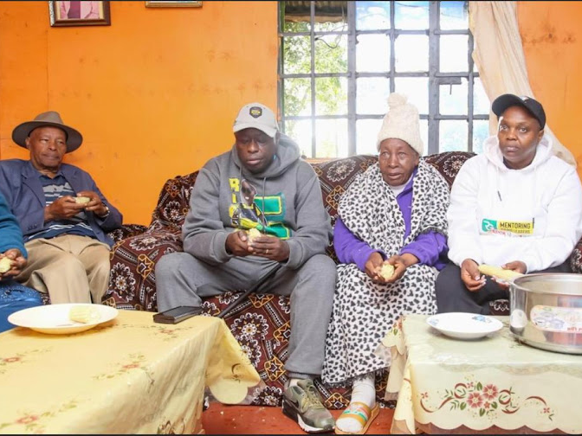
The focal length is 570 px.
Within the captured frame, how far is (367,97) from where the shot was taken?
391cm

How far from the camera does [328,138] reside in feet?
13.0

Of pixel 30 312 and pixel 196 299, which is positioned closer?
pixel 30 312

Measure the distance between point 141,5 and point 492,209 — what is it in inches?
106

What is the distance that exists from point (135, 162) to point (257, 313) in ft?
5.97

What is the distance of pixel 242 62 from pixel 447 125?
4.79 feet

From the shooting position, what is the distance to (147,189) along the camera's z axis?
12.9 feet

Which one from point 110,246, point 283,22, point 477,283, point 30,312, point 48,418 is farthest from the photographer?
point 283,22

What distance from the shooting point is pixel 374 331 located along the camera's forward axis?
2.35 m

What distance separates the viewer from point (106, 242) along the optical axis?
130 inches

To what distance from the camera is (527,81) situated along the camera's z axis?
11.5ft

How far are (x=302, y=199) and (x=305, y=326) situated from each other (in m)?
0.68

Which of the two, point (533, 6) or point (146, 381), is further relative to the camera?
point (533, 6)

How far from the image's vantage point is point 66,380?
1.19m

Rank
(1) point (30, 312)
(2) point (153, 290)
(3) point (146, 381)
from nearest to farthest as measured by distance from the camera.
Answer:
1. (3) point (146, 381)
2. (1) point (30, 312)
3. (2) point (153, 290)

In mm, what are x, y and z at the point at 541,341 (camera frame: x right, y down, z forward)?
(630, 310, 1410)

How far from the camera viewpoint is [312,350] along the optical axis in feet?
7.70

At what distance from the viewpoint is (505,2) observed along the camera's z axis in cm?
354

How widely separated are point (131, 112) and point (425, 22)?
210 centimetres

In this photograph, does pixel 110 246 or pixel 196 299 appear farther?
pixel 110 246

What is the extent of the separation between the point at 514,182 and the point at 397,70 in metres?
1.57

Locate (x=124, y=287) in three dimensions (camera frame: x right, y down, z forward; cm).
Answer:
(-81, 34, 275)

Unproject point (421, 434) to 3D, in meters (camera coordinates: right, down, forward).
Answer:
(0.34, 0.57, 1.48)
